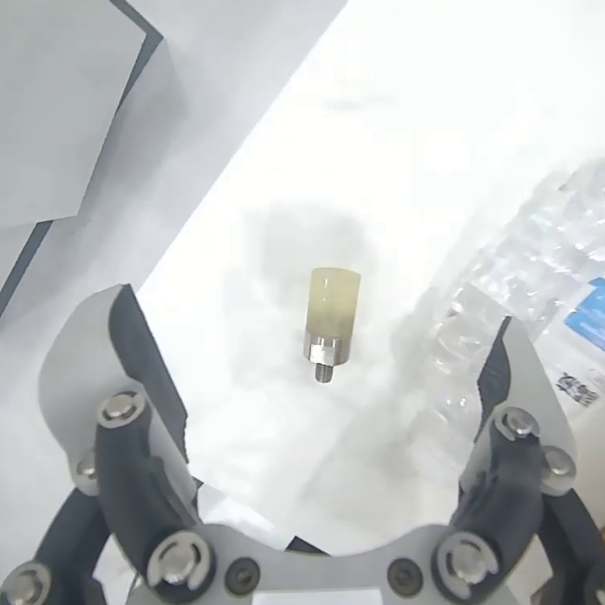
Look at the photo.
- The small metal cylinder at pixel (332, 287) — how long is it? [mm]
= 61
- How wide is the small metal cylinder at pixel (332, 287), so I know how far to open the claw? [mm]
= 23
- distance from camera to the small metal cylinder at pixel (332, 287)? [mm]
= 187
